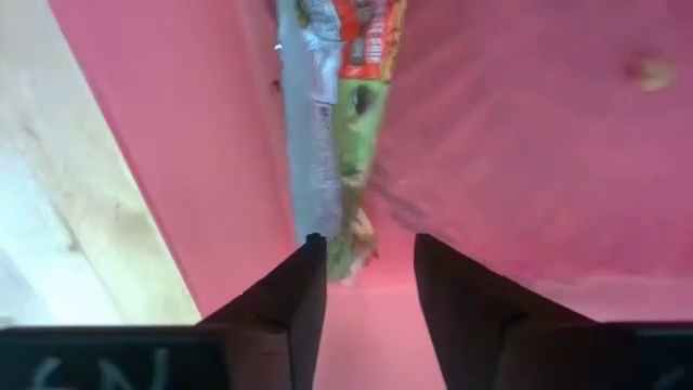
Laterally, the green-wrapped bar near (352, 119) lies away from the gripper tips by 0.009 m to the left.
By my estimate, the green-wrapped bar near (352, 119) is 0.096 m from the camera.
